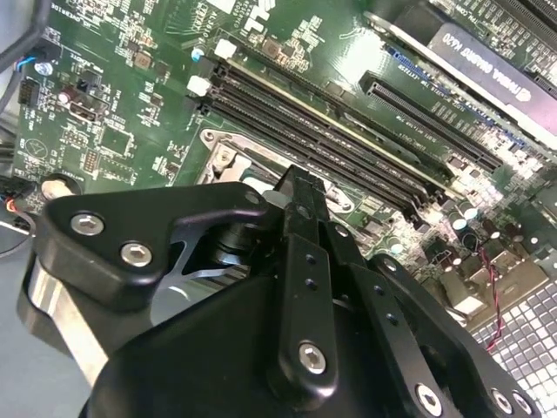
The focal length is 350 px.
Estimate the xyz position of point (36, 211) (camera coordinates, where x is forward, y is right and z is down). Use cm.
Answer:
(22.8, -16.2, 0.3)

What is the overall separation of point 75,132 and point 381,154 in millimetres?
176

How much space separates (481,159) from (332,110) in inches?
3.48

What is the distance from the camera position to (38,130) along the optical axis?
19.5 centimetres

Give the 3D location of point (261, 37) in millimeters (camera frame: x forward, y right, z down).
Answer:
(165, -8, -81)

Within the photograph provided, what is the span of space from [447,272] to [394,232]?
0.057 m

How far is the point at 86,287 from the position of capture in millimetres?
69

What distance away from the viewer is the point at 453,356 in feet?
0.304

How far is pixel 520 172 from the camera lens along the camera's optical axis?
8.05 inches

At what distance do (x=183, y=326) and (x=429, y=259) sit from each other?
8.22 inches

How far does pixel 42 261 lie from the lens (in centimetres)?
7.1

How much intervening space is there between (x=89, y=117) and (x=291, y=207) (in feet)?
0.407

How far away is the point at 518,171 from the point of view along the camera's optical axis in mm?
204

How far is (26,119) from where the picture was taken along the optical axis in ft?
0.630

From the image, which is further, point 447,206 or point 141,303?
point 447,206

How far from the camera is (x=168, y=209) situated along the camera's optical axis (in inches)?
3.54

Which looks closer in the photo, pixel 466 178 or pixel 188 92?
pixel 188 92

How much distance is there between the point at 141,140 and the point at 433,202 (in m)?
0.176

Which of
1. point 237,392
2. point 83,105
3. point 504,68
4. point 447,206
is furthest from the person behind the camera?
point 447,206

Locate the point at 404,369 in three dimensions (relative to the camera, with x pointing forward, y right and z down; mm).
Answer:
(70, 26, 33)

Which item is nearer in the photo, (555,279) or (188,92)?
(188,92)

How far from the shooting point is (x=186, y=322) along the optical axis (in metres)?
0.068

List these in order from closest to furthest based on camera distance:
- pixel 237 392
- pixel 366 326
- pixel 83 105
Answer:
pixel 237 392 → pixel 366 326 → pixel 83 105
